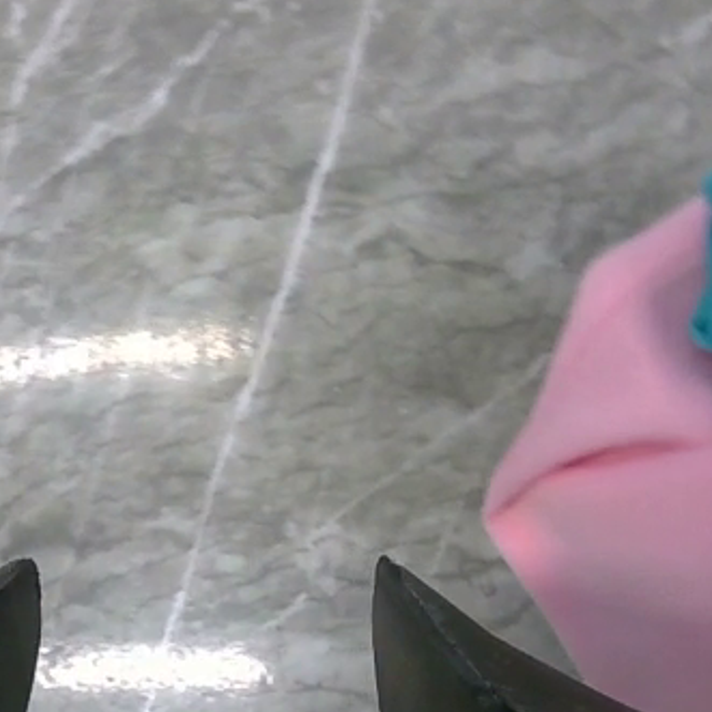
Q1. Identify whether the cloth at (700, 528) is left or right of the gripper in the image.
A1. right

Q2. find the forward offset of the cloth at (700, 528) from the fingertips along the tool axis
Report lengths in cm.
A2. 1.4 centimetres

